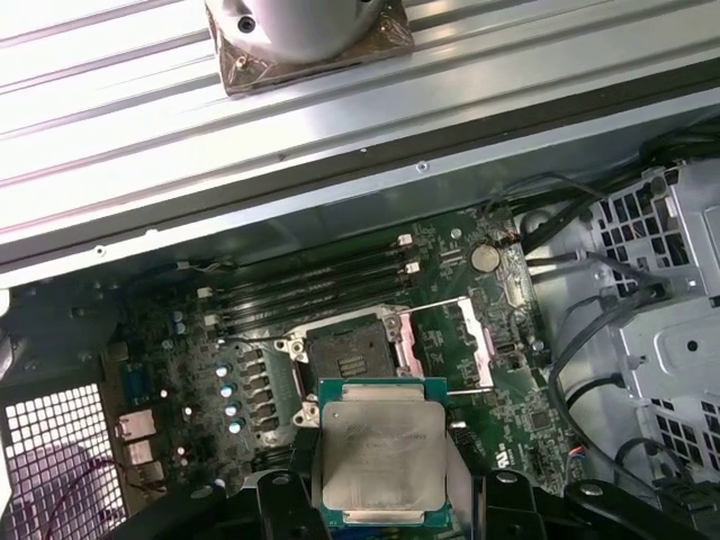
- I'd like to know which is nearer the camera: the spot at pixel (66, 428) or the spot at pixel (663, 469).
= spot at pixel (66, 428)
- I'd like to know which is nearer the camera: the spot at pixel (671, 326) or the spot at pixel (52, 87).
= spot at pixel (671, 326)
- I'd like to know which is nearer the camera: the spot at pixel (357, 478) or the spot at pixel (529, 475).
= spot at pixel (357, 478)
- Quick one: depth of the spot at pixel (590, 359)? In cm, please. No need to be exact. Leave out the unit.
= 33
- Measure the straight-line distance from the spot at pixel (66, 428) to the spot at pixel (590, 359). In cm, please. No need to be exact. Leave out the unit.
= 35
